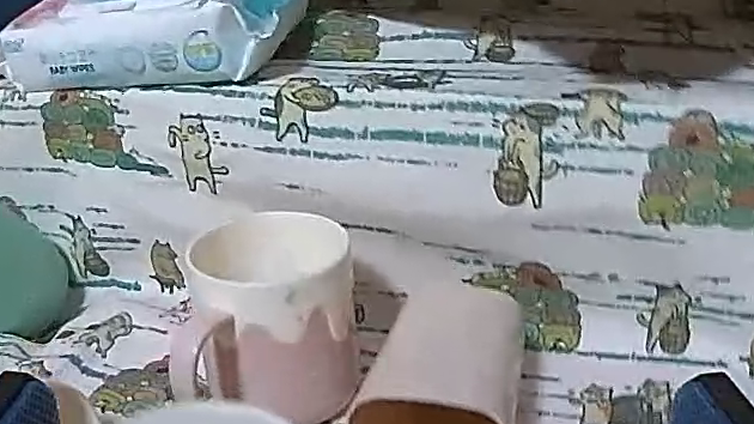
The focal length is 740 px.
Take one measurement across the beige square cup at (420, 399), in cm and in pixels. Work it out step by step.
Physical size ~ 6.5 cm
Edges: (359, 393), (516, 409)
Size in the image = sqrt((516 - 359)**2 + (409 - 393)**2) = 158 px
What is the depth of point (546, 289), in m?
0.417
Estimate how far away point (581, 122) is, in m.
0.375
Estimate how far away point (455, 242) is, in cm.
41.7
